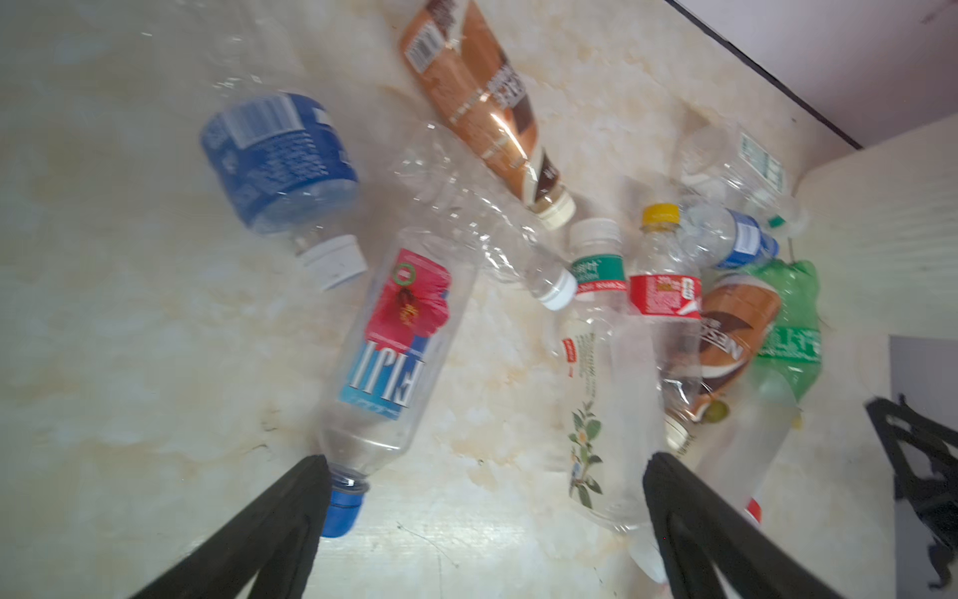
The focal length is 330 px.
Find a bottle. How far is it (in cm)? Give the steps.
Position in the image: (613, 400)
Endpoints: (563, 376), (656, 373)
Span in the image = sqrt((656 - 563)^2 + (376 - 373)^2) = 93 px
Physical span ≈ 6.7 cm
Depth = focal length * physical span / span in the image = 330 * 6.7 / 93 = 23.8 cm
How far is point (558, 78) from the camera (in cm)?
30.9
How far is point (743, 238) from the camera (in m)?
0.308
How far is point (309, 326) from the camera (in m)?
0.213
